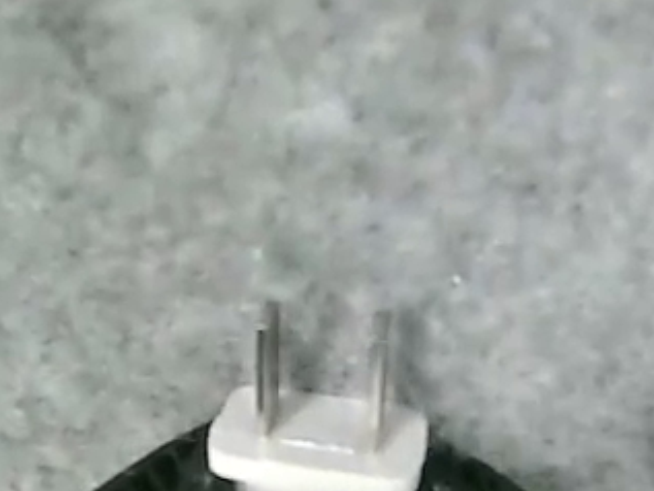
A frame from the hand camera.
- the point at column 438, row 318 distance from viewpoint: 10.5 centimetres
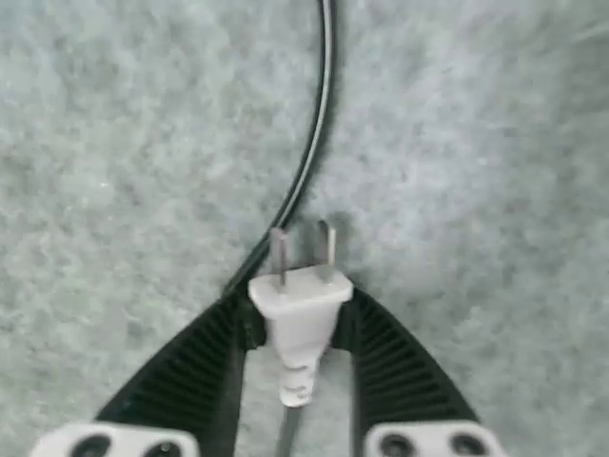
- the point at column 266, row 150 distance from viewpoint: 10.3 centimetres
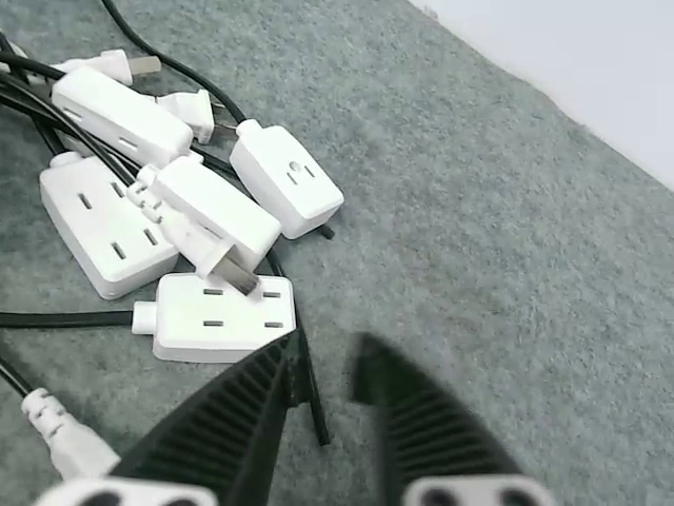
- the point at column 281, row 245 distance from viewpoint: 20.8 centimetres
